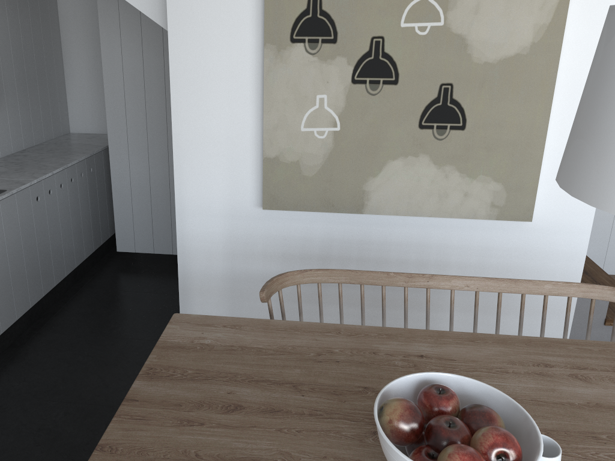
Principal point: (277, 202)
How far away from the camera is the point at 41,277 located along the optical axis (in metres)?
3.44

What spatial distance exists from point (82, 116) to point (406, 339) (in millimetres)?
4058

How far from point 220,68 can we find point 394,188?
1013 millimetres

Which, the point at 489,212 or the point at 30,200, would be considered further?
the point at 30,200

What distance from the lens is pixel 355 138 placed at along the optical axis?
2.50 meters

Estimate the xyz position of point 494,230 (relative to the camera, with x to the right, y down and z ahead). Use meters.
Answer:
(1.08, 0.14, 2.63)

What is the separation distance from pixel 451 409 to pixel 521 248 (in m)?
1.77

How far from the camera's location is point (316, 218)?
2.70 metres

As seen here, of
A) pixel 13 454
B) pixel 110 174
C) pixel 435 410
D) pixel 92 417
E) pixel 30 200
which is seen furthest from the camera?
pixel 110 174

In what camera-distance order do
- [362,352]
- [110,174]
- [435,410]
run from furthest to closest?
[110,174] → [362,352] → [435,410]

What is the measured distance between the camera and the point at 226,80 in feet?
8.34

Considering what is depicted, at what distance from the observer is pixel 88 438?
243 cm

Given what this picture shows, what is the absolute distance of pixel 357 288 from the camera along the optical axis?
2.79m

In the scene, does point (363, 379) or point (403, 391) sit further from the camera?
point (363, 379)

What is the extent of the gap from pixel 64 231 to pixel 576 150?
3480 mm

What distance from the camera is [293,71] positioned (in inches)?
96.2

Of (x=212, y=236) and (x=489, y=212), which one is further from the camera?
(x=212, y=236)

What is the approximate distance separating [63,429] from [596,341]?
2240mm

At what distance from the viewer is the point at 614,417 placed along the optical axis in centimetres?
130

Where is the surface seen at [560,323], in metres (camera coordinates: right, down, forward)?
(1.46, 0.63, 2.74)

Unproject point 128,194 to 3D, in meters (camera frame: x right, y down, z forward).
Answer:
(-1.14, -0.06, 4.08)

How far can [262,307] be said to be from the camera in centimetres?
289

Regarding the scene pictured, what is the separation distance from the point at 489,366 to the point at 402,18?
4.97 ft
